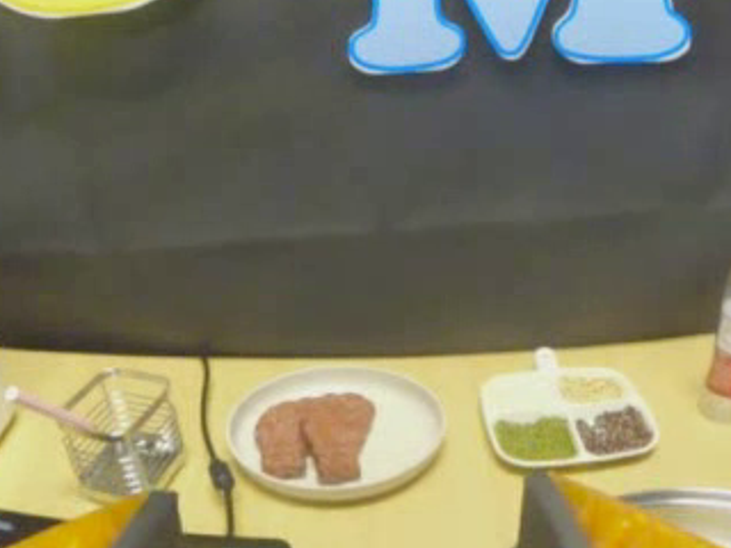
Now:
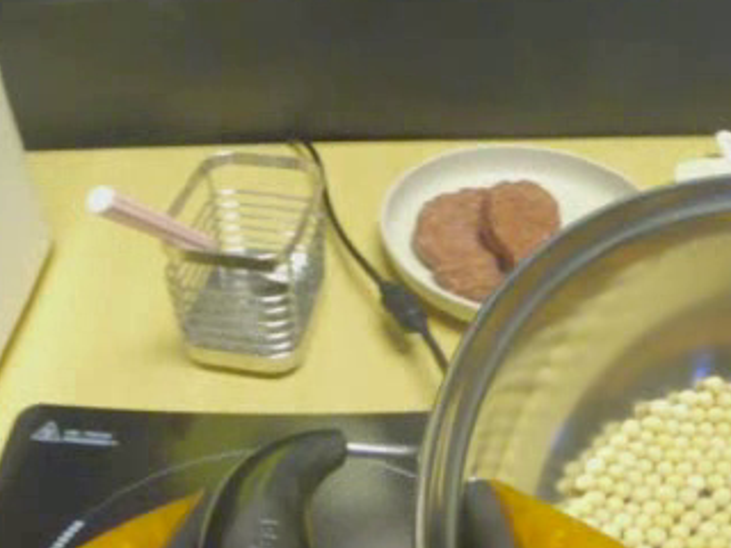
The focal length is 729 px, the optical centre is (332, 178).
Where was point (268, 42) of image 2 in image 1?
[173, 278]
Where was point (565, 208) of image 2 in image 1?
[379, 415]
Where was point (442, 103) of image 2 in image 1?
[307, 324]
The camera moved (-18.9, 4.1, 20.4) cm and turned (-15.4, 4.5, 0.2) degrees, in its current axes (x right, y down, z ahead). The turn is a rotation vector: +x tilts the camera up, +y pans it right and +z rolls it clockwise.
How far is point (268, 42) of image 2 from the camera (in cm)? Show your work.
Same point in image 1: (173, 278)
Lens distortion: too large to triangulate
Depth ≈ 58.5 cm
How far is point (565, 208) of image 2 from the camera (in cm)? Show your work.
Same point in image 1: (379, 415)
Lens distortion: too large to triangulate
Depth ≈ 54.8 cm
